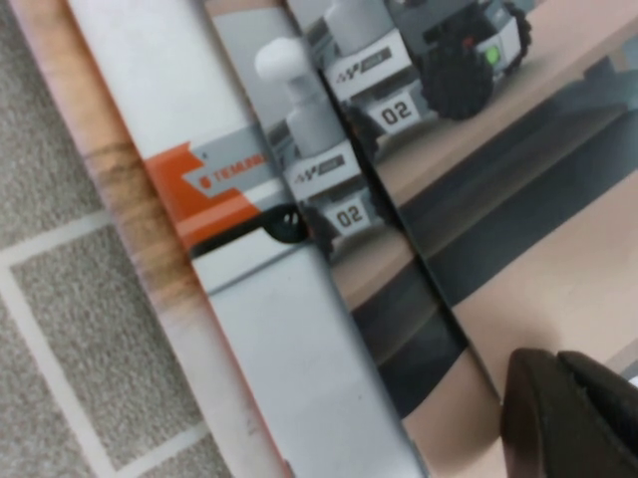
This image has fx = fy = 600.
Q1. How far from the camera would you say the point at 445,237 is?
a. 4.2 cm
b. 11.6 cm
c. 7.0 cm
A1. b

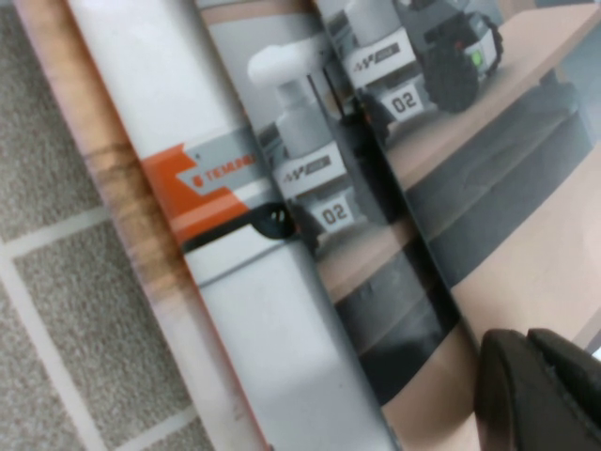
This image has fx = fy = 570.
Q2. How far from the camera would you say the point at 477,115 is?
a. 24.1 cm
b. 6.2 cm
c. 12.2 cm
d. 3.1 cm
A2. c

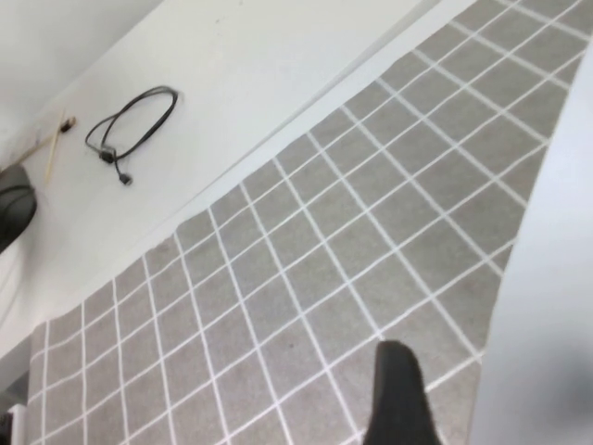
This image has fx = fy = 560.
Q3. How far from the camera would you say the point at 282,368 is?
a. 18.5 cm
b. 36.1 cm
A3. b

